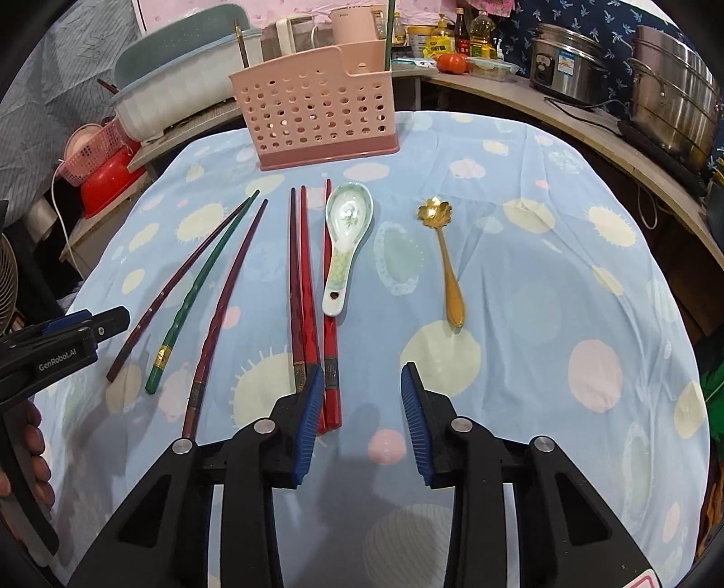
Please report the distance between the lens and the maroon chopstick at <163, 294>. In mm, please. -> about 211 mm
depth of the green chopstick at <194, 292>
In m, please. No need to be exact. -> about 0.21 m
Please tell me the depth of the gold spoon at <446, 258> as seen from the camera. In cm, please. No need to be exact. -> about 19 cm
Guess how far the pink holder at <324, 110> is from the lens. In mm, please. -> about 261 mm
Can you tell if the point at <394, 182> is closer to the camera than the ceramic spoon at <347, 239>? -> nope
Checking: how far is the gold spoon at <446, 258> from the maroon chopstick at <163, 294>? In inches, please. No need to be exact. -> about 10 in
